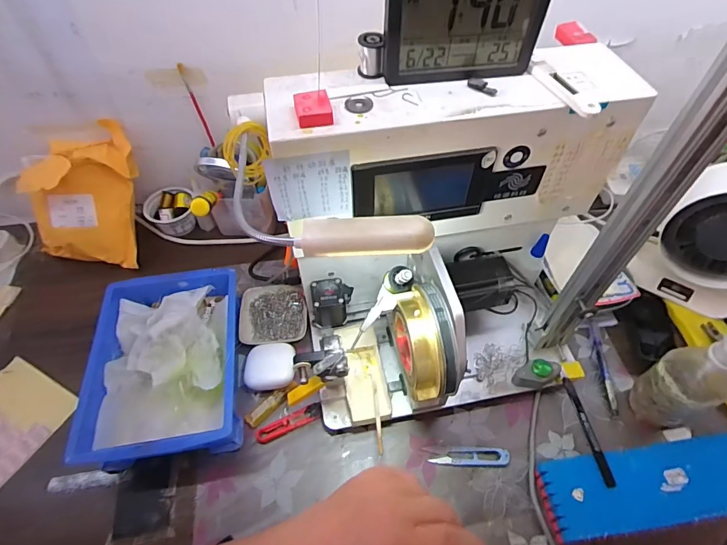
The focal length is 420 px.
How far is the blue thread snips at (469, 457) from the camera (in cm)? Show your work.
Edges: (429, 457), (510, 457)
Physical span ≈ 10.0 cm
Span in pixels = 510 − 429 = 81 px
Depth = focal length × physical span ÷ span in pixels = 420 × 10.0 ÷ 81 = 51.9 cm
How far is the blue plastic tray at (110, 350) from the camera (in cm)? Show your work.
Edges: (154, 276), (154, 456)
Physical span ≈ 24.1 cm
Span in pixels = 456 − 276 = 180 px
Depth = focal length × physical span ÷ span in pixels = 420 × 24.1 ÷ 180 = 56.2 cm
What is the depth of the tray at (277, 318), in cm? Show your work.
Edges: (239, 315), (307, 315)
Physical span ≈ 10.2 cm
Span in pixels = 307 − 239 = 68 px
Depth = focal length × physical span ÷ span in pixels = 420 × 10.2 ÷ 68 = 63.0 cm
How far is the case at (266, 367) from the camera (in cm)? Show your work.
Edges: (243, 371), (294, 371)
Physical span ≈ 7.0 cm
Span in pixels = 294 − 243 = 51 px
Depth = focal length × physical span ÷ span in pixels = 420 × 7.0 ÷ 51 = 57.6 cm
